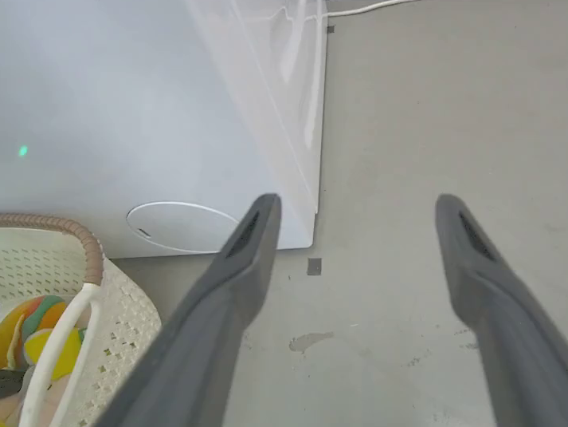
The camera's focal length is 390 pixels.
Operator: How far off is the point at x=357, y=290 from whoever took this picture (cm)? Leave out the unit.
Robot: 42.4
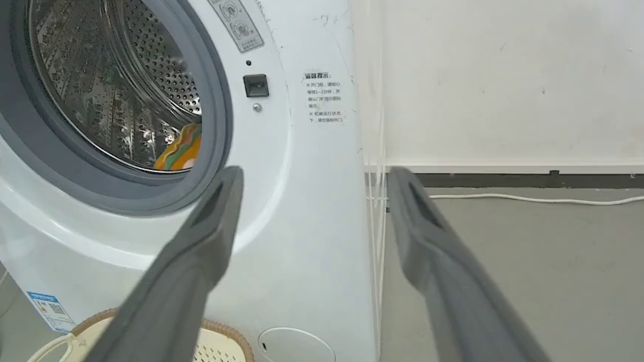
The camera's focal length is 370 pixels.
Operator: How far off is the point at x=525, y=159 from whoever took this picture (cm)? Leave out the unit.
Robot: 86.9
